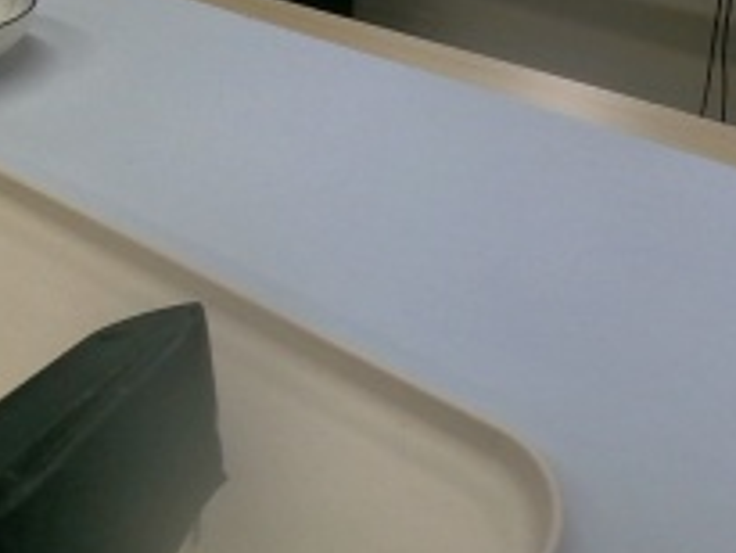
From the lens, the spot at pixel 479,461 is about 0.222m away.
The spot at pixel 694,418 is farther from the camera than the spot at pixel 705,529 by 0.034m.
In the real scene, the spot at pixel 590,443 and the spot at pixel 698,536 are separated by 0.042m, point to point.
